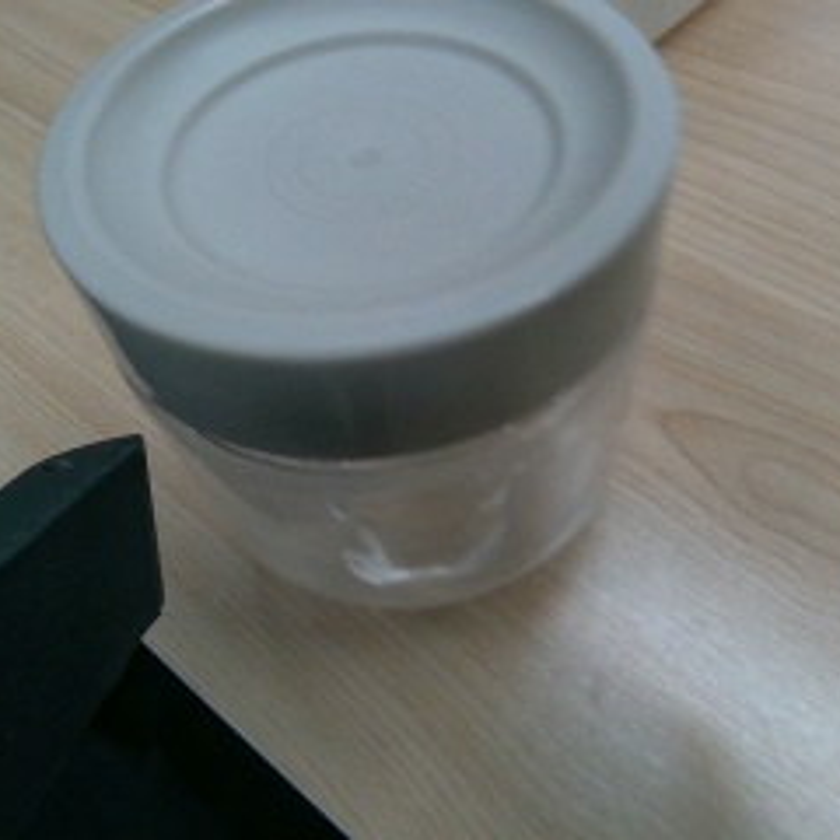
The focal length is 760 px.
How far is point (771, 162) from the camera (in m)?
0.212
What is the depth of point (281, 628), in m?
0.148
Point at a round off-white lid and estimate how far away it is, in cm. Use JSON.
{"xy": [355, 176], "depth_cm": 9.8}
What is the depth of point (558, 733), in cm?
13.4
